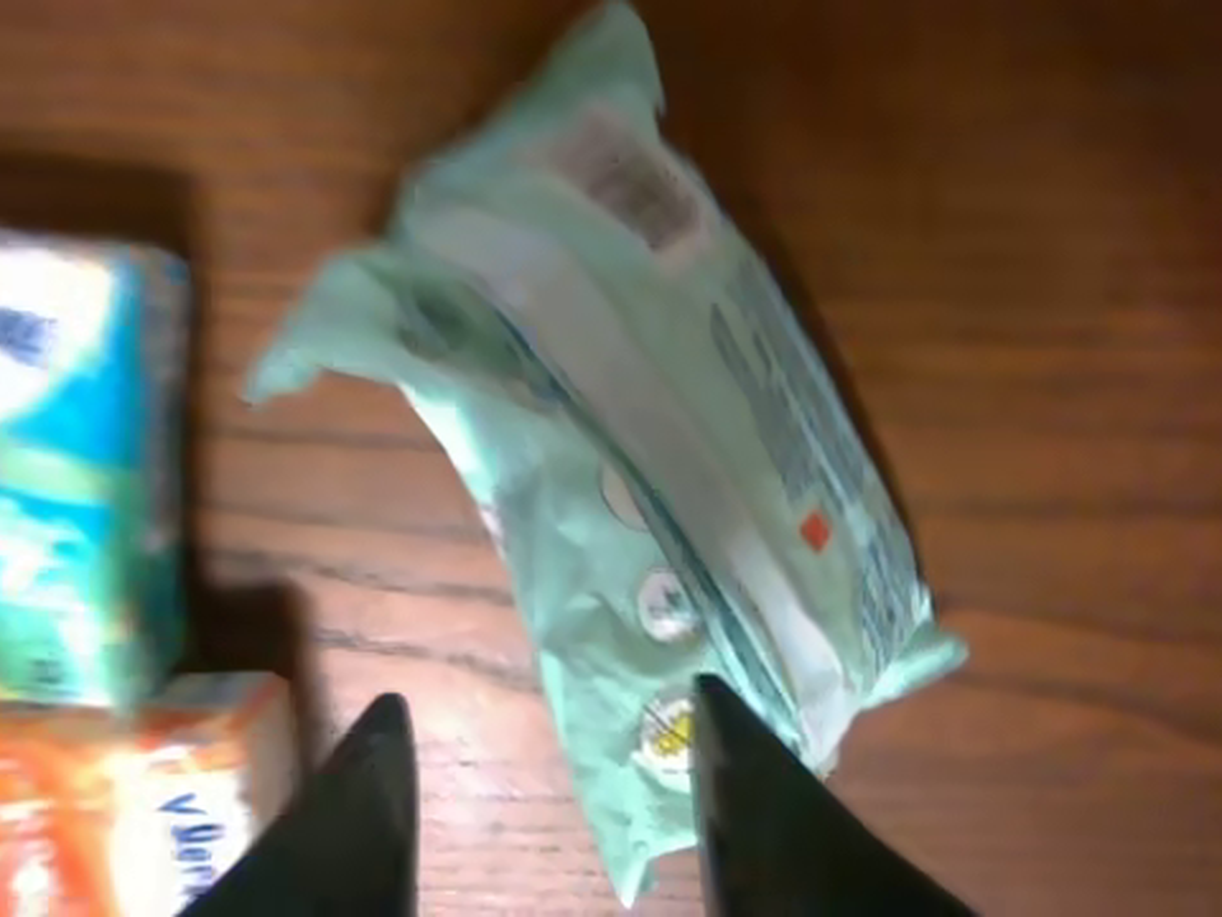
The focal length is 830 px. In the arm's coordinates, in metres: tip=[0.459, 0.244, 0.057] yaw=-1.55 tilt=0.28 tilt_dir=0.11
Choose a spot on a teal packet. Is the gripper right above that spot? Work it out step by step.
Teal packet: at (563, 304)
Where the gripper would land: (537, 603)
Error right in the picture: about 0.004 m
Error up in the picture: about 0.053 m
Picture right, in the arm's axes = (cos(yaw), sin(yaw)) = (cos(-1.55), sin(-1.55)) = (0.021, -1.000)
Picture up, in the arm's axes = (-sin(yaw), cos(yaw)) = (1.000, 0.021)
Move = error right * picture right + error up * picture up = 0.004 * (0.021, -1.000) + 0.053 * (1.000, 0.021) = (0.053, -0.003) m
Goal = tip + move = (0.459, 0.244) + (0.053, -0.003) = (0.512, 0.241) m
Distance to move = sqrt(0.053^2 + (-0.003)^2) = 0.053 m
Lined up (within 0.02 m)? 0.053 >= 0.02, so no
